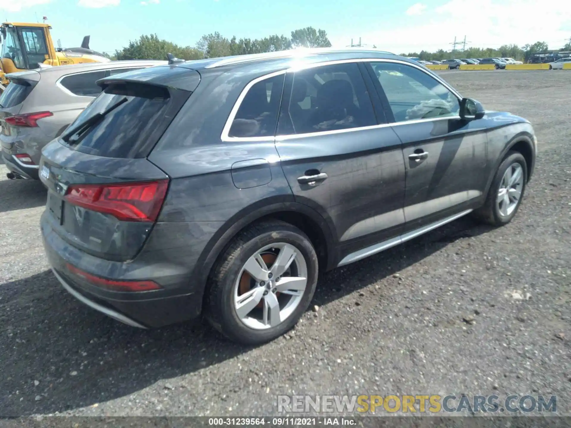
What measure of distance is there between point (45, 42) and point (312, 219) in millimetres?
15763

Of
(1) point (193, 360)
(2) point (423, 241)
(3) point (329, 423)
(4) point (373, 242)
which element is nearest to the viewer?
(3) point (329, 423)

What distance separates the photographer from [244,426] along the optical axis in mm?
2363

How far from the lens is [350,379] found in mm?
2654

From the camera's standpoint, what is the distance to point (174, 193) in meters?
2.46

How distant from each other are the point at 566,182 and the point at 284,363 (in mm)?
5093

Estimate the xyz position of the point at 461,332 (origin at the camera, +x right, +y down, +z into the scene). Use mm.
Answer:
(1202, 811, 3041)

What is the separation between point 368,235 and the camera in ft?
11.3

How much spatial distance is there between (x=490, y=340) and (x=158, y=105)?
2.62 metres

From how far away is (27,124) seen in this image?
606 cm

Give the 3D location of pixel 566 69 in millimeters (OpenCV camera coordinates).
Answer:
(27948, -14306, 44125)

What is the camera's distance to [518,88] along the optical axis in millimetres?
21844

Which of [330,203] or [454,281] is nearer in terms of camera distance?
[330,203]

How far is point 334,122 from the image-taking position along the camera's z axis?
10.7 ft

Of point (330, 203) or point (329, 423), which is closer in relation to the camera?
point (329, 423)

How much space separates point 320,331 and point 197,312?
915 mm

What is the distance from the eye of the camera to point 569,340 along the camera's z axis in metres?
2.90

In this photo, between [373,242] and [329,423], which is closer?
[329,423]

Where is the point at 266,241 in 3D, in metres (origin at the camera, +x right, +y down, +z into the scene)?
(-0.12, 0.18, 2.80)

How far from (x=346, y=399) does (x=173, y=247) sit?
4.28 feet

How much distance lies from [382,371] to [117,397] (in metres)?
1.57

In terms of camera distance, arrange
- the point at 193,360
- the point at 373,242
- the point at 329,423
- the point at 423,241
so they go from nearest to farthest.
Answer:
the point at 329,423 < the point at 193,360 < the point at 373,242 < the point at 423,241

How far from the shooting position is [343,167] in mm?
3141
